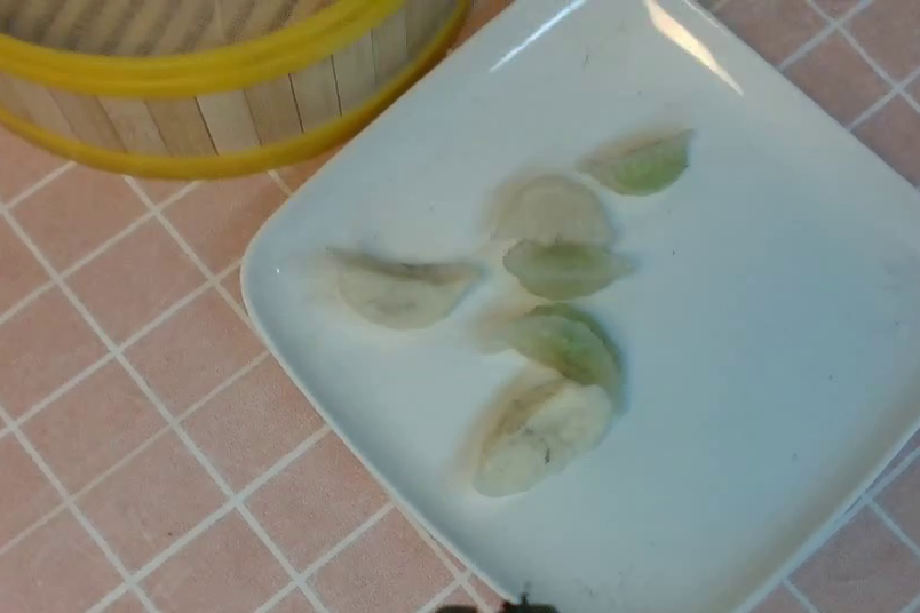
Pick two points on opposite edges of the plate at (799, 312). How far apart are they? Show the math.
True span ≈ 23.8 cm
Edge pixels: (384, 115), (845, 508)
Span in the image = √((845 - 384)² + (508 - 115)²) = 606 px
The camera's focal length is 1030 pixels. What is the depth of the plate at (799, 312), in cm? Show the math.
Distance = focal length × true span / span in the image = 1030 × 23.8 / 606 = 40.5 cm
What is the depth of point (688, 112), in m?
0.444
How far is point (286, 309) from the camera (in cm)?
39.6
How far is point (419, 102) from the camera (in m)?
0.425
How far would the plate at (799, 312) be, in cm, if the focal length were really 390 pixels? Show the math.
Distance = focal length × true span / span in the image = 390 × 23.8 / 606 = 15.3 cm
